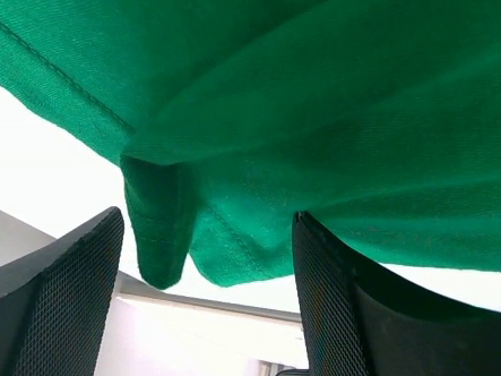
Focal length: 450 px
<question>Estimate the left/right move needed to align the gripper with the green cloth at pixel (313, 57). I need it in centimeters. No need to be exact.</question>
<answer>Right 2 centimeters</answer>
